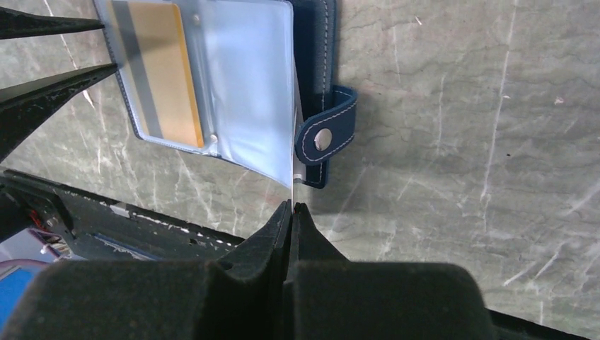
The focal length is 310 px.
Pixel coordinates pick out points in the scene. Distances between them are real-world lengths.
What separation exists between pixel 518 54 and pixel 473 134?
0.036 metres

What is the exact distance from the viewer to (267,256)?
0.080 m

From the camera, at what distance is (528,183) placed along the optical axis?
13.9cm

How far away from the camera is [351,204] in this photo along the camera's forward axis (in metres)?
0.189

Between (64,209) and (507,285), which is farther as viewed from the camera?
(64,209)

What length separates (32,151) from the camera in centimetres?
34.5

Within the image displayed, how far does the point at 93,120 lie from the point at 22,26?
0.427 feet

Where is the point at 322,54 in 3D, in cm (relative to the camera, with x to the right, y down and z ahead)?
(0.8, -5.4, 14.5)

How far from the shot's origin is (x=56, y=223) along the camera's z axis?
0.392 meters

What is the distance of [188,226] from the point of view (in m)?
0.284

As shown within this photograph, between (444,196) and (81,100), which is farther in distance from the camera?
(81,100)

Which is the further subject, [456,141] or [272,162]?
[272,162]

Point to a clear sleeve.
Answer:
(247, 78)

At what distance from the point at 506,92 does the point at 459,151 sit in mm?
32

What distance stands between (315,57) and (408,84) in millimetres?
45

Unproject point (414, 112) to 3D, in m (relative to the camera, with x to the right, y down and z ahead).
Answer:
(0.052, -0.026, 0.144)

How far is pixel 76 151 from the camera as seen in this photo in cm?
30.3

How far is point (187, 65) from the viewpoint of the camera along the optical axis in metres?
0.174
